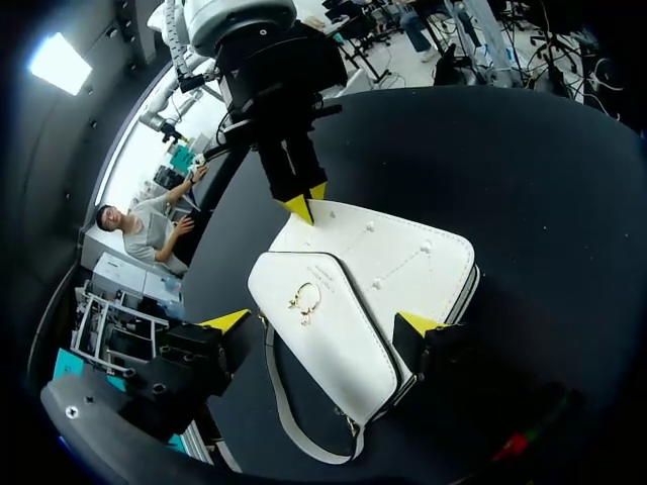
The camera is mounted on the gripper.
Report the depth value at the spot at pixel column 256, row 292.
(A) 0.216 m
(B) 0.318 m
(A)
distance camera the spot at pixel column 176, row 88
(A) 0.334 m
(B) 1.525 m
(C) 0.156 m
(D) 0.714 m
(D)
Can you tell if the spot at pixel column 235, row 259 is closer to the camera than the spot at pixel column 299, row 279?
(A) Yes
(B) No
(B)
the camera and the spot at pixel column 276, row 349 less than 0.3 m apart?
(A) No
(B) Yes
(B)
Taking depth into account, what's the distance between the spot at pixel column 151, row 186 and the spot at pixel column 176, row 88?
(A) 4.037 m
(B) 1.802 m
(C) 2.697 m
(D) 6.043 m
(A)
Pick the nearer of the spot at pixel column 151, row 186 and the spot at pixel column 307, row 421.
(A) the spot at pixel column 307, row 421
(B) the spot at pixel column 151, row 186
(A)
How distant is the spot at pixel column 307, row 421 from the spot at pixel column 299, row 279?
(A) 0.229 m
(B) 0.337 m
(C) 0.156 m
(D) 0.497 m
(C)
